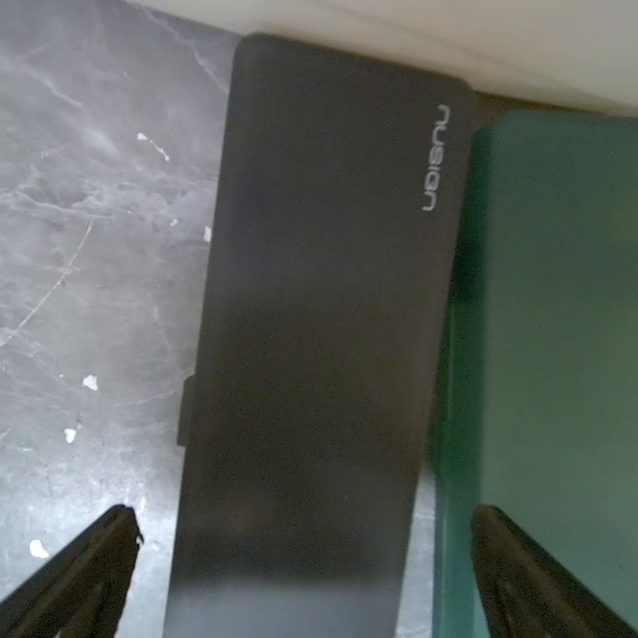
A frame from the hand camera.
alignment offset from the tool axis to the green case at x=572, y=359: 3.4 inches to the right / 1.1 inches up.
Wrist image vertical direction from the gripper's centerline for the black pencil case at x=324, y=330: Up.
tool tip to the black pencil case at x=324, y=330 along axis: 1.2 inches.
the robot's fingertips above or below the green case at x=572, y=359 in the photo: Below.
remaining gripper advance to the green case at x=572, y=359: 1.3 inches.
